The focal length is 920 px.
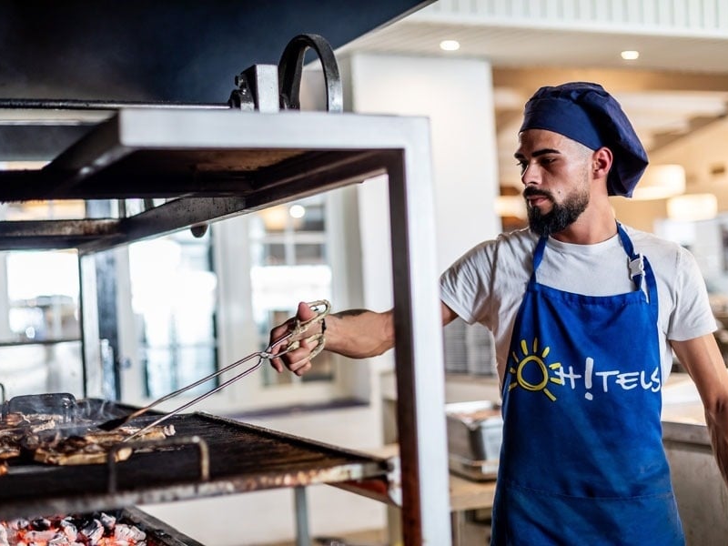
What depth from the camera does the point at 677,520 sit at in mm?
1995

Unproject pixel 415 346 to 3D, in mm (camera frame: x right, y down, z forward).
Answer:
(60, 86, 1081)

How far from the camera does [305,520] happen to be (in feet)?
4.19

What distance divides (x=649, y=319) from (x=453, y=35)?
3520 mm

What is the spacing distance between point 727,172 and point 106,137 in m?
13.3

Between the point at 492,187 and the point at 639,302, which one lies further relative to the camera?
the point at 492,187

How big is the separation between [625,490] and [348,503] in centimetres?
383

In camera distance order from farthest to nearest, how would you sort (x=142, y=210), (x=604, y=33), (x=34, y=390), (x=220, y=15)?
1. (x=604, y=33)
2. (x=34, y=390)
3. (x=142, y=210)
4. (x=220, y=15)

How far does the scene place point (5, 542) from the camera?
171 centimetres

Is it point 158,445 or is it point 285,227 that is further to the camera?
point 285,227

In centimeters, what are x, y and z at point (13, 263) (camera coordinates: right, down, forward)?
(-193, -5, 502)

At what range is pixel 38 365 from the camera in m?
2.60

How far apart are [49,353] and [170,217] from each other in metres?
0.94

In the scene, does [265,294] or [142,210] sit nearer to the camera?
[142,210]

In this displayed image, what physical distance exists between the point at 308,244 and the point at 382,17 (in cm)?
423

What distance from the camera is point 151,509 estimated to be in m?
5.05

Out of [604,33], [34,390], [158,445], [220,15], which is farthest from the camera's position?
[604,33]

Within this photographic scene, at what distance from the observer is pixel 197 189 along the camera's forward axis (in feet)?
5.06

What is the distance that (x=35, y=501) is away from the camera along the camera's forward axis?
993 mm

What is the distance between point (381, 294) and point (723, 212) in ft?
32.8

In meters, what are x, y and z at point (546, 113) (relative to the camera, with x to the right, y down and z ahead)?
(0.40, -0.35, 2.02)

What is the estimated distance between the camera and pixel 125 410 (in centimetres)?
213

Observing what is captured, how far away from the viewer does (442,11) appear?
189 inches
